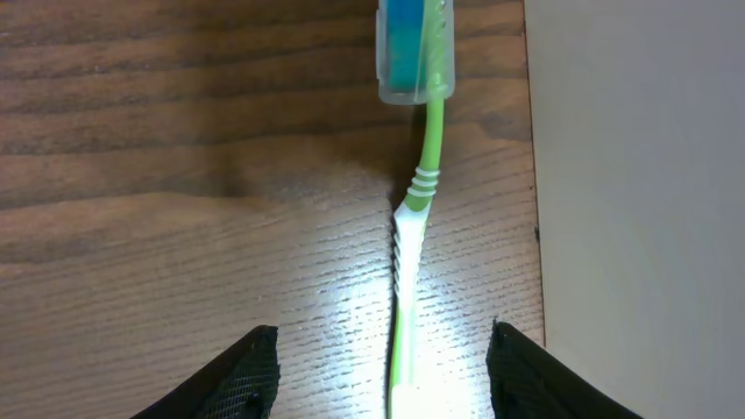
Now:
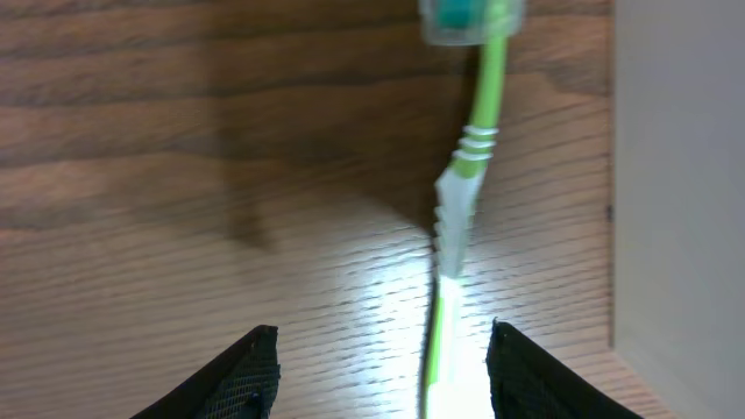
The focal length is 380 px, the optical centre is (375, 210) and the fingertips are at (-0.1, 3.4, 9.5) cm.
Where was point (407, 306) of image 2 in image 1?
[372, 318]
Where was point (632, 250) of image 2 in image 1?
[555, 265]
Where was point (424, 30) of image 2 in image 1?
[379, 91]
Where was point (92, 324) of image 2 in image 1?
[86, 347]
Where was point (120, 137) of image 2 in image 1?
[117, 180]
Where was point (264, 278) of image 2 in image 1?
[247, 299]
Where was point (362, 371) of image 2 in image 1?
[334, 378]
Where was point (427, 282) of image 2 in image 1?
[389, 297]
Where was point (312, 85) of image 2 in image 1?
[287, 134]
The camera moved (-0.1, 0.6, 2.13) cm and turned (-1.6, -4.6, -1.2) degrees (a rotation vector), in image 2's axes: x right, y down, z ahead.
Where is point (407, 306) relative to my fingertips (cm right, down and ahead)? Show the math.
In image 1: (372, 318)
Lens distortion: small
Corrected for the turn = (372, 318) rotated by (1.6, 4.6, 1.2) degrees = (400, 307)
Disparity in x = 400 - 407 = -7 px, too small to triangulate
Depth by eye ≈ 12.7 cm
Right of the camera = (x - centre x) · depth / focal length = (407 - 375) · 12.7 / 380 = 1.1 cm
Down from the camera = (y - centre y) · depth / focal length = (306 - 210) · 12.7 / 380 = 3.2 cm
From the fingertips = (right, down, depth) - fingertips = (1.1, 3.2, 12.7) - (-0.1, 3.4, 9.5) = (1.2, -0.2, 3.2) cm
Would closing now pinch that exact spot? no
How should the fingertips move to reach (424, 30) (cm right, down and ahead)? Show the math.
In image 1: (379, 91)
Lens distortion: small
Corrected for the turn = (379, 91) rotated by (1.6, 4.6, 1.2) degrees = (412, 79)
Disparity in y = 79 - 30 = 49 px
Pixels from centre = 79 - 210 = -131 px
Depth = (focal length · move down - pixels from centre · move ahead) / disparity = (380 · 0.6 - (-131) · 2.13) / 49 = (228 - (-279.03)) / 49 = 507.03 / 49 = 10.3 cm
Right of the camera = (x - centre x) · depth / focal length = (424 - 375) · 10.3 / 380 = 1.3 cm
Down from the camera = (y - centre y) · depth / focal length = (30 - 210) · 10.3 / 380 = -4.9 cm
From the fingertips = (right, down, depth) - fingertips = (1.3, -4.9, 10.3) - (-0.1, 3.4, 9.5) = (1.4, -8.3, 0.8) cm
Would closing now pinch that exact spot? no
